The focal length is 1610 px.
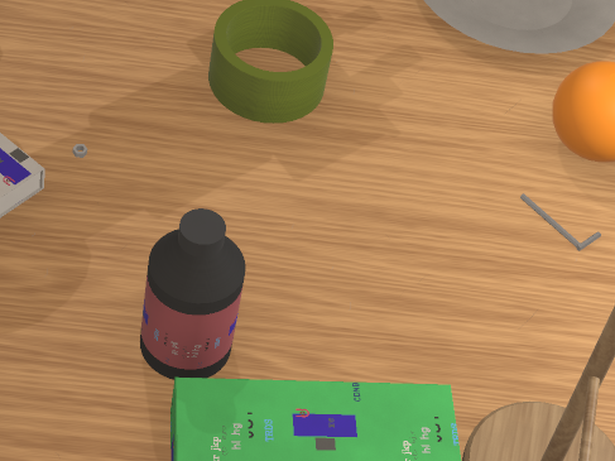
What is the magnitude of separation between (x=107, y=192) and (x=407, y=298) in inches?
9.35

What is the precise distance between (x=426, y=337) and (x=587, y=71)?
0.264m

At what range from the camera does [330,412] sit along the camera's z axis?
106.4 cm

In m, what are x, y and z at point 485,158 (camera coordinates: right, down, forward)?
(0.142, -0.058, 1.289)

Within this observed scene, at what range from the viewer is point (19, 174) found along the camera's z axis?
1179 millimetres

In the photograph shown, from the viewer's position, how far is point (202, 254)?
1032 mm

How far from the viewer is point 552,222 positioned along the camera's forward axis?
4.101 ft

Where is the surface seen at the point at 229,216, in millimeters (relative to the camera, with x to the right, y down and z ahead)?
(-59, -10, 1212)

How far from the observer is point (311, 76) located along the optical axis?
1254 millimetres

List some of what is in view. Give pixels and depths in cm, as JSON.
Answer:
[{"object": "bottle", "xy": [192, 298], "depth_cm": 104.3}]

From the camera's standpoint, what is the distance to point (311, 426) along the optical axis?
3.460 feet

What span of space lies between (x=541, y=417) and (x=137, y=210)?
1.097 ft

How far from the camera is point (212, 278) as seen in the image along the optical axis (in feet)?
3.421

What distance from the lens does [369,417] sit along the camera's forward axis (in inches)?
41.95
